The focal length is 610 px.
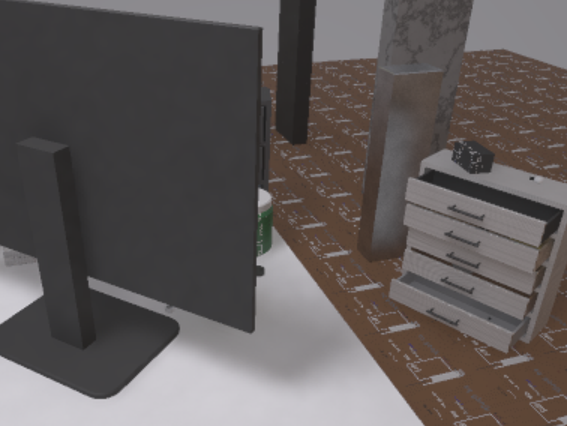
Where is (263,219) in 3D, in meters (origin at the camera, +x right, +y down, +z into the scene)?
(-0.033, 0.011, 0.967)

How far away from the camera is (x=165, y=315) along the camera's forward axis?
2.720ft

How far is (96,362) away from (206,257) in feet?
0.761

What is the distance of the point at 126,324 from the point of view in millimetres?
807

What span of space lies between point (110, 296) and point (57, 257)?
0.178 meters

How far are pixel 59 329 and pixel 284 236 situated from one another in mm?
2067

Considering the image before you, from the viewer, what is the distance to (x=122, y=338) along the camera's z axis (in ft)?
2.562

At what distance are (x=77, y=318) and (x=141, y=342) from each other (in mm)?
91

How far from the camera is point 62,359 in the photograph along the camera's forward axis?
738mm

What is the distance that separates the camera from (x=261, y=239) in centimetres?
98.2

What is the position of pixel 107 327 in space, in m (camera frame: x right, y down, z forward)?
(-0.238, 0.155, 0.799)

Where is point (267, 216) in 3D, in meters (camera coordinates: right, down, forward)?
(-0.026, 0.006, 0.973)

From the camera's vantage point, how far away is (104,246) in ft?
2.286

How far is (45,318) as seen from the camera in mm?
809

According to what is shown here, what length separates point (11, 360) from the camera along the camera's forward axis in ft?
2.429

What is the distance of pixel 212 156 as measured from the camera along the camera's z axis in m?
0.577
